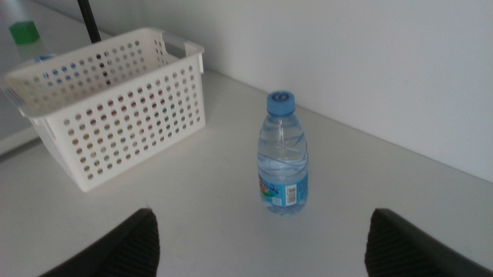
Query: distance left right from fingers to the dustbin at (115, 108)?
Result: left 19.0 centimetres
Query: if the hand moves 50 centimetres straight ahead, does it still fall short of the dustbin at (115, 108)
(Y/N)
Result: N
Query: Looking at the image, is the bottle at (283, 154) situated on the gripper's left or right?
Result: right
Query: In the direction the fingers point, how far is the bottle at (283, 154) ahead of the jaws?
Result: 27.5 centimetres
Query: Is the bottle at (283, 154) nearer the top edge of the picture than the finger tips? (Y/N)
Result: Y
